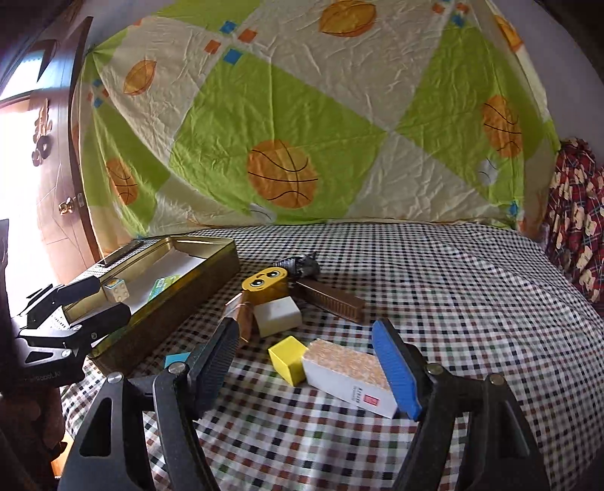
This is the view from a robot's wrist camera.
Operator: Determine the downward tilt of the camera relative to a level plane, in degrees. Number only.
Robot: 23
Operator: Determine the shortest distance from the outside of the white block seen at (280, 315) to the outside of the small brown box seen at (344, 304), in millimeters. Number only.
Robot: 23
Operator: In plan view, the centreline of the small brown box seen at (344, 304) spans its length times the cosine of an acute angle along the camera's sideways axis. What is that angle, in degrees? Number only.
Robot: 42
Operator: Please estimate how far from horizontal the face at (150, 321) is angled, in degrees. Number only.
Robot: 90
